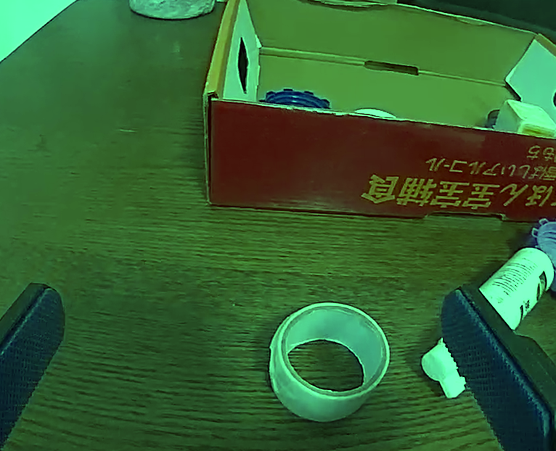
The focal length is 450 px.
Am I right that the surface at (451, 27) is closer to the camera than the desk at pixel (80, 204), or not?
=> no
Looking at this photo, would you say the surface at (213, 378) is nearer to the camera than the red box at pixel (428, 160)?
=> yes
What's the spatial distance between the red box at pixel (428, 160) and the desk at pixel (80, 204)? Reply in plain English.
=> Approximately 19.7 centimeters.
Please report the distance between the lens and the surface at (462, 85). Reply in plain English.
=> Looks like 42.1 centimeters.
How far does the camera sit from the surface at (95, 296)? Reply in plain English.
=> Looks like 19.9 centimeters.
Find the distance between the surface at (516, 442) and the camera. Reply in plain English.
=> 6.9 centimeters from the camera.
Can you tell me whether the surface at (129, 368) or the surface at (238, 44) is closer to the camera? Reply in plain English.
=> The surface at (129, 368), I think.
